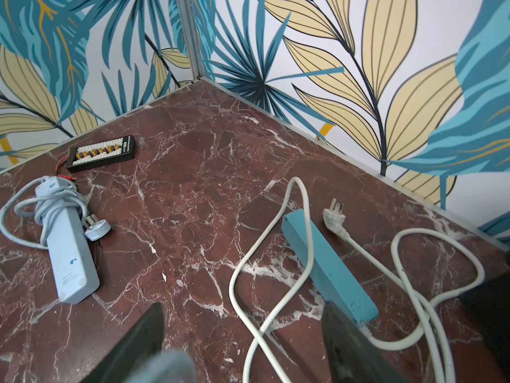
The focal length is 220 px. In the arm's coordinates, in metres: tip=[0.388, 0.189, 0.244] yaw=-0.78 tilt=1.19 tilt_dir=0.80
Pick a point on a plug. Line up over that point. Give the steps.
Plug: at (97, 227)
Where the gripper would land: (243, 364)
Error right in the picture ≈ -0.249 m
Error up in the picture ≈ 0.172 m
Picture right, in the arm's axes = (cos(yaw), sin(yaw)) = (cos(-0.78), sin(-0.78)) = (0.711, -0.703)
Picture up, in the arm's axes = (-sin(yaw), cos(yaw)) = (0.703, 0.711)
Move = error right × picture right + error up × picture up = -0.249 × (0.711, -0.703) + 0.172 × (0.703, 0.711) = (-0.056, 0.297) m
New position = tip + move = (0.388, 0.189) + (-0.056, 0.297) = (0.332, 0.486) m
Length of the move = √((-0.056)² + 0.297²) = 0.302 m
Lined up to begin with (within 0.02 m)? 0.302 ≥ 0.02, so no
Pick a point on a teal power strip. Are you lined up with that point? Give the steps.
Teal power strip: at (336, 283)
Where the gripper would land: (243, 364)
Error right in the picture ≈ 0.116 m
Error up in the picture ≈ 0.073 m
Picture right, in the arm's axes = (cos(yaw), sin(yaw)) = (cos(-0.78), sin(-0.78)) = (0.711, -0.703)
Picture up, in the arm's axes = (-sin(yaw), cos(yaw)) = (0.703, 0.711)
Move = error right × picture right + error up × picture up = 0.116 × (0.711, -0.703) + 0.073 × (0.703, 0.711) = (0.134, -0.030) m
New position = tip + move = (0.388, 0.189) + (0.134, -0.030) = (0.522, 0.159) m
Length of the move = √(0.134² + (-0.030)²) = 0.137 m
Lined up (within 0.02 m)? 0.137 ≥ 0.02, so no
